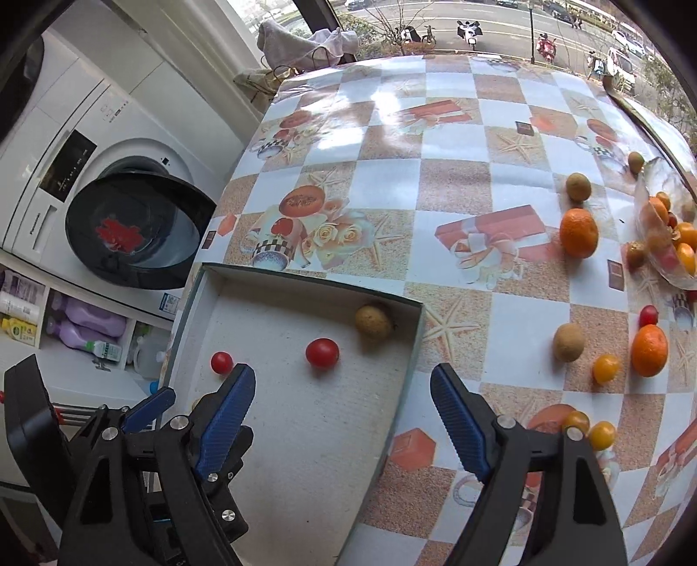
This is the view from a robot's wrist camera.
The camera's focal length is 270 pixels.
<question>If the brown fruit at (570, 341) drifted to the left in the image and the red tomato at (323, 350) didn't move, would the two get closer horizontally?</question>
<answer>yes</answer>
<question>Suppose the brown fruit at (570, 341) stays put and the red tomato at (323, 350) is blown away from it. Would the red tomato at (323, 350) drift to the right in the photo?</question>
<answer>no</answer>
